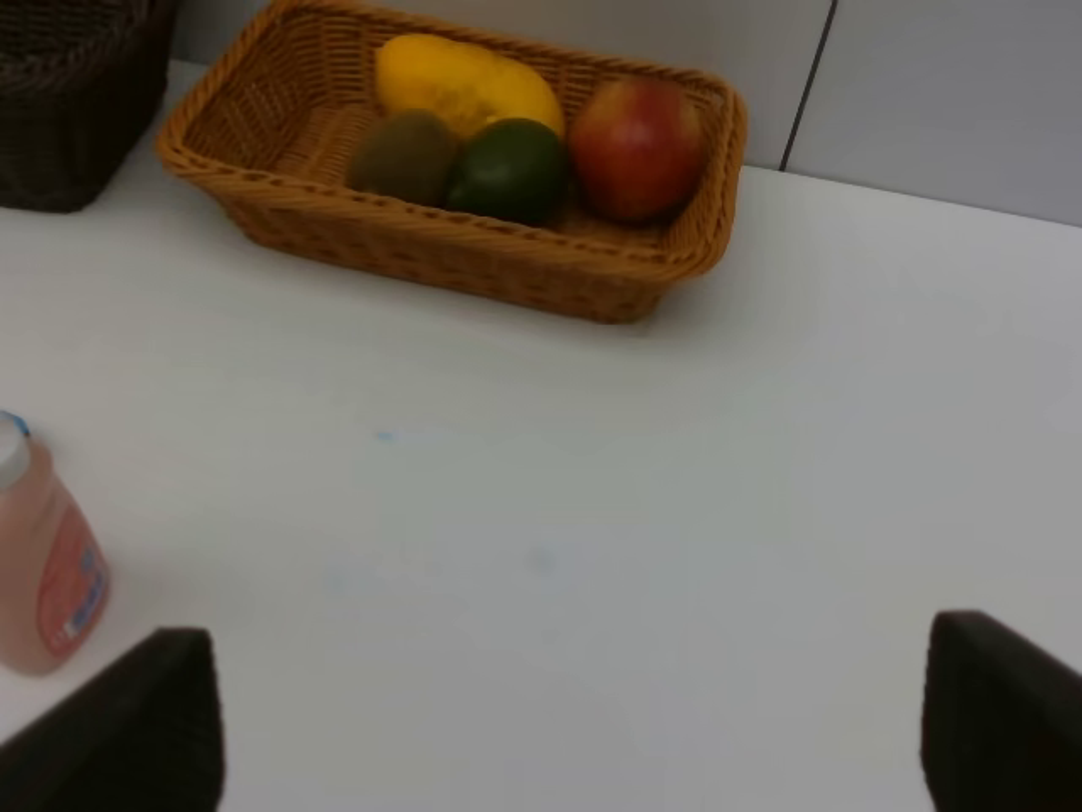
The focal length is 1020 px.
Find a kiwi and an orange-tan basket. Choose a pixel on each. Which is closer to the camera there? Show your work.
Kiwi: pixel (403, 161), depth ≈ 54.3 cm
Orange-tan basket: pixel (264, 134), depth ≈ 61.4 cm
Comparison: 54.3 < 61.4
Answer: kiwi
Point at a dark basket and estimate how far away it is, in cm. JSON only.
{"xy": [85, 63], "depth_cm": 52.5}
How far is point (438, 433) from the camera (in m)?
0.498
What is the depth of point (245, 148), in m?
0.596
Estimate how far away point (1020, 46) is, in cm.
59.2
